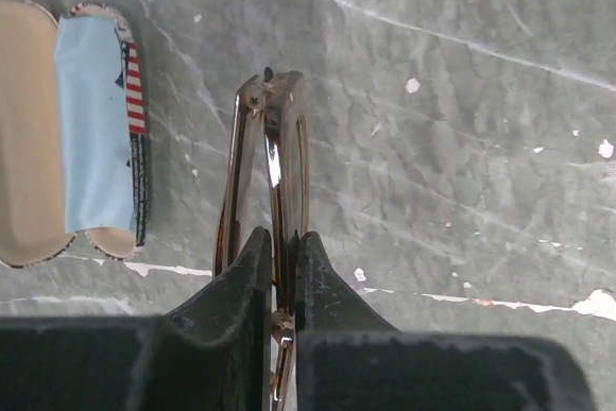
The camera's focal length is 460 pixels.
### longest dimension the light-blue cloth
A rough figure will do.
0.14 m.

